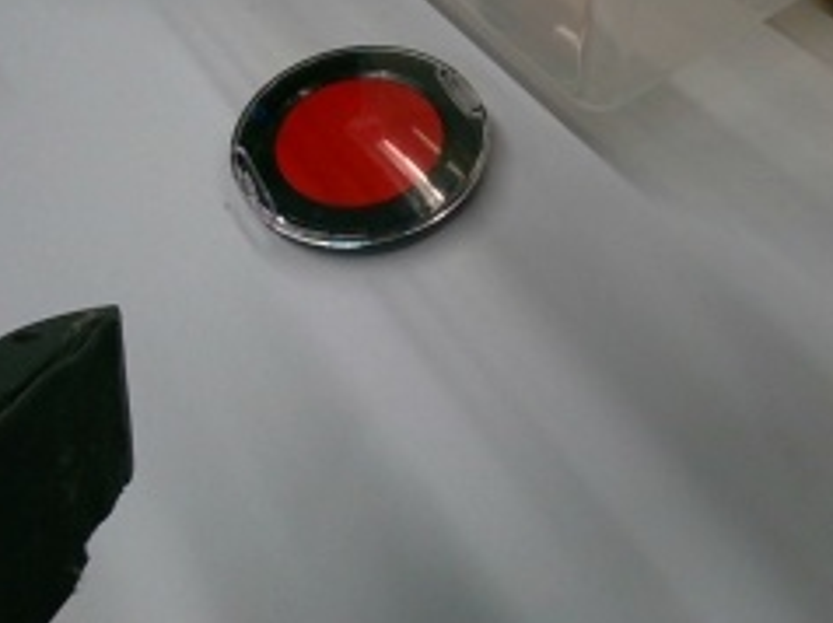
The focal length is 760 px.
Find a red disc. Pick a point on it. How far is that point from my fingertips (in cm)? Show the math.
Where the fingertips would meet: at (482, 316), depth ≈ 11.2 cm
Red disc: at (358, 145), depth ≈ 18.3 cm
Ahead = object depth - fingertip depth = 18.3 - 11.2 = 7.1 cm
Right of the fingertips ≈ -2.4 cm
Down from the fingertips ≈ -3.7 cm
Straight-line distance = sqrt(ahead^2 + right^2 + down^2) = sqrt(7.1^2 + (-2.4)^2 + (-3.7)^2) = 8.4 cm
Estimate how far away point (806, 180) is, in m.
0.177
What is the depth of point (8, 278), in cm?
17.9
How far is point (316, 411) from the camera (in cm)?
15.5
